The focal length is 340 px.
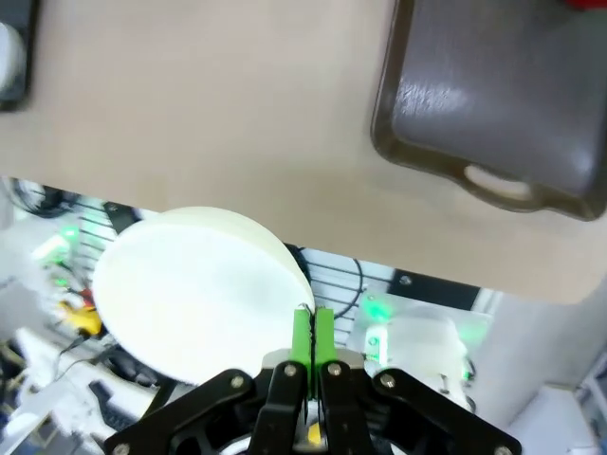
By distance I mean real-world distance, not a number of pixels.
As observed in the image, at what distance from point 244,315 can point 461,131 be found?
0.893 feet

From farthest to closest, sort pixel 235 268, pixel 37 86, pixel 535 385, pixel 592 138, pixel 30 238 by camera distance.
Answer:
1. pixel 535 385
2. pixel 30 238
3. pixel 37 86
4. pixel 592 138
5. pixel 235 268

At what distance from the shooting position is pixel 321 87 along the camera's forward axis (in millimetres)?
316

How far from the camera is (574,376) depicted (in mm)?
1496

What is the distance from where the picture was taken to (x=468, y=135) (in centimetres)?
30.7

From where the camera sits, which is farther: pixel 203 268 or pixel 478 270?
pixel 478 270

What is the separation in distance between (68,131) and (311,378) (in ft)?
1.518

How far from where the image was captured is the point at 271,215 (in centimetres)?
37.9

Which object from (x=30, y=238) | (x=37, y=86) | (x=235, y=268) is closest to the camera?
(x=235, y=268)

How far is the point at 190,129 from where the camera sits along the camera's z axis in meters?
0.352

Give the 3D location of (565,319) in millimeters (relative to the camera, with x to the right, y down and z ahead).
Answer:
(1302, 428, 1363)

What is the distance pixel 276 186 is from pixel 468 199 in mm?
205

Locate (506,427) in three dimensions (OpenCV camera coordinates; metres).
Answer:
(1.282, 1.239, 1.720)

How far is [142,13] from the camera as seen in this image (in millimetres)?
302

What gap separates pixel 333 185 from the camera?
354 millimetres

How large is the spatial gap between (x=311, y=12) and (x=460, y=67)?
153mm

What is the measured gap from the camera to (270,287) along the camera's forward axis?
0.151 meters

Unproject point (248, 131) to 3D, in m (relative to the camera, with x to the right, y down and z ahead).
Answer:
(-0.063, -0.108, 0.344)

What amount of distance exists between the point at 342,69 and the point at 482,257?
0.254 m

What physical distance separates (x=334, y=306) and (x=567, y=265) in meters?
0.381

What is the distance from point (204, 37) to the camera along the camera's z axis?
30.8cm

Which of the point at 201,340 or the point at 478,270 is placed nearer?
the point at 201,340

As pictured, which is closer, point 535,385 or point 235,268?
point 235,268
